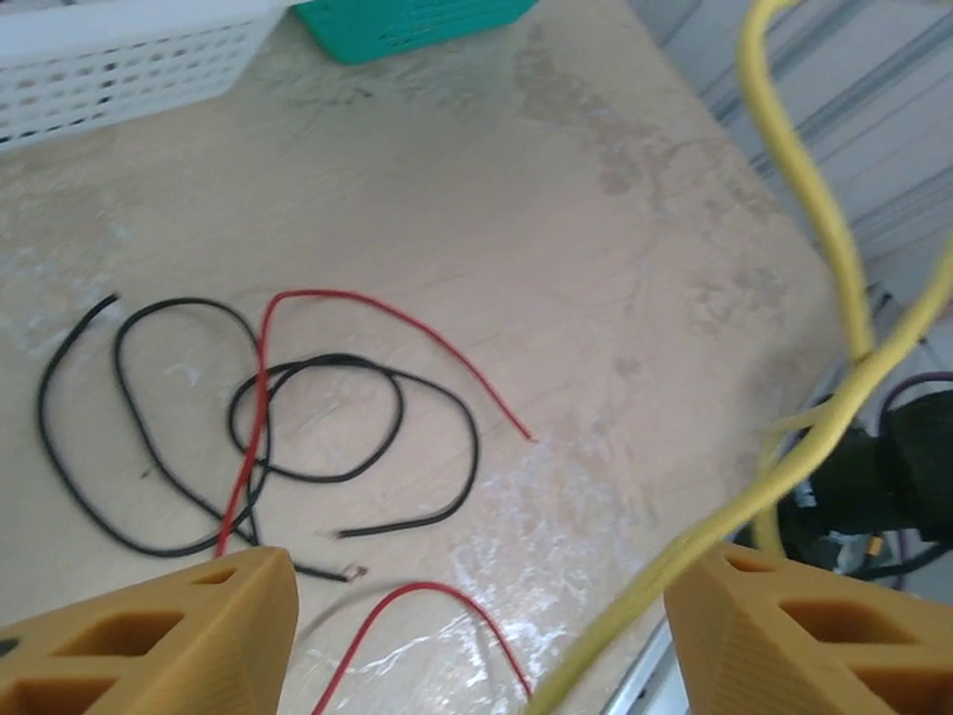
Question: If the white basket seen at (104, 63) were pushed directly away from the centre of the photo, which way would it move in the image, right or left?
Answer: left

Question: Which half of the photo should I crop off to remove the part of the white basket seen at (104, 63), left or right?
Answer: left

